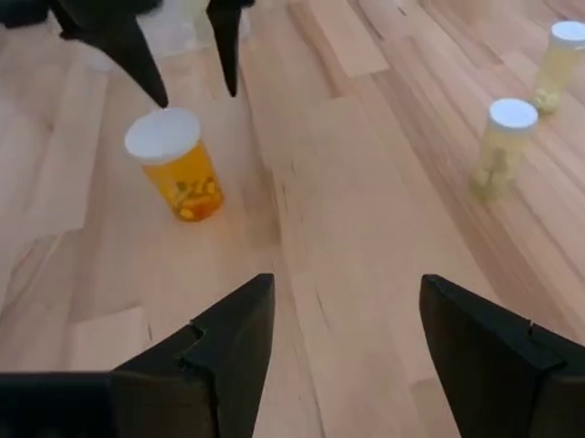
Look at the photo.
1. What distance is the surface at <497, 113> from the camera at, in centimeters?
21.7 centimeters
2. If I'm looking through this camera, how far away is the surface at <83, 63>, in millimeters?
451 millimeters
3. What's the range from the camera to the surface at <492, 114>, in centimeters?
21.7 centimeters
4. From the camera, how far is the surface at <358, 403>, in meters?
0.193 meters
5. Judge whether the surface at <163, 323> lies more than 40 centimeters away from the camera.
no
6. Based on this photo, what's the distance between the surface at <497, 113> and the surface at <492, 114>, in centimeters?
0.3 centimeters
